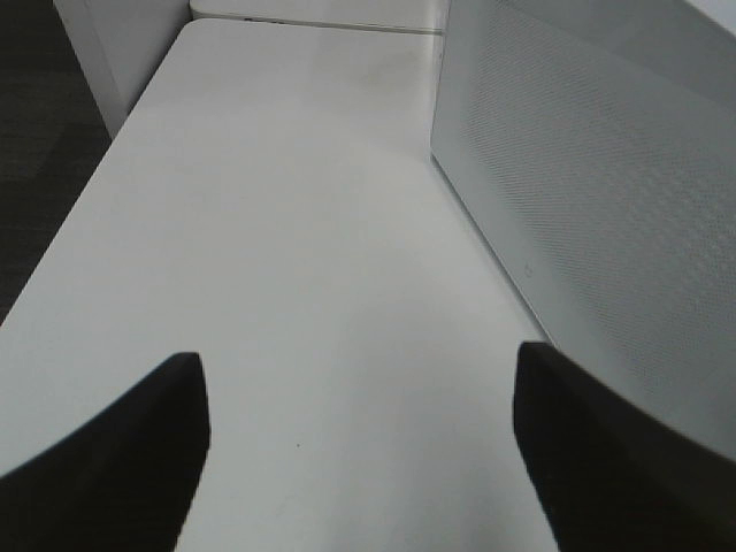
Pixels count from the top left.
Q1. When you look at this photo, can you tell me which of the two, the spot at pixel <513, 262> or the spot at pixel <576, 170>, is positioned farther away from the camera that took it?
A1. the spot at pixel <513, 262>

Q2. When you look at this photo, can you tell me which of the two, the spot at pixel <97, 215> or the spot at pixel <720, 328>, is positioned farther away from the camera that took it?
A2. the spot at pixel <97, 215>

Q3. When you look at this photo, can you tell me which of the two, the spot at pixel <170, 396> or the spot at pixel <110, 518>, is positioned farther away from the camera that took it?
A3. the spot at pixel <170, 396>

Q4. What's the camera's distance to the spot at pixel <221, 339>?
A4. 41.8 centimeters

